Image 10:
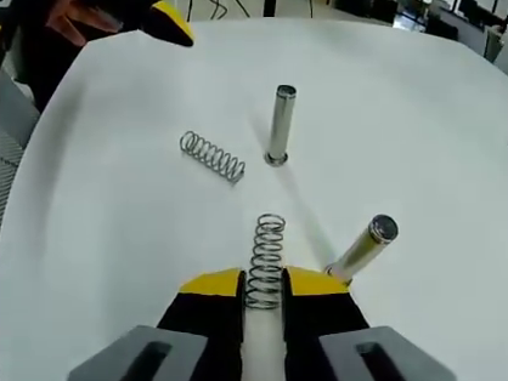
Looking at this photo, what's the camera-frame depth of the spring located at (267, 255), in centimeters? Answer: approximately 13.6 centimeters
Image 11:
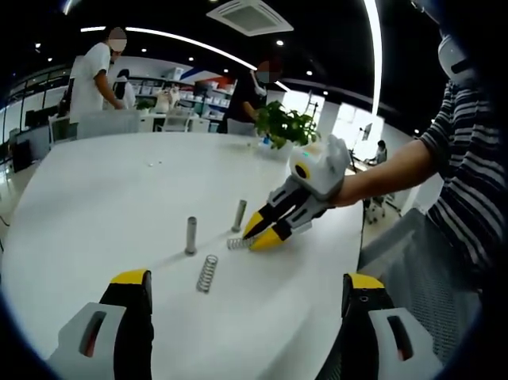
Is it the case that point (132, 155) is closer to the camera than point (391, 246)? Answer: no
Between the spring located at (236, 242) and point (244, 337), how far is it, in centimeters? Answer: approximately 15.0 centimeters
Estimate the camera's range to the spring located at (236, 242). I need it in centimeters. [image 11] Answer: approximately 25.6 centimeters
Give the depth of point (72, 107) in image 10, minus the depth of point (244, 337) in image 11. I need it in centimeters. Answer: 9.3 centimeters
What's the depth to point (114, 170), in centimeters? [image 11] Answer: approximately 35.3 centimeters
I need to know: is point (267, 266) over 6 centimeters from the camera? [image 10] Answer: yes
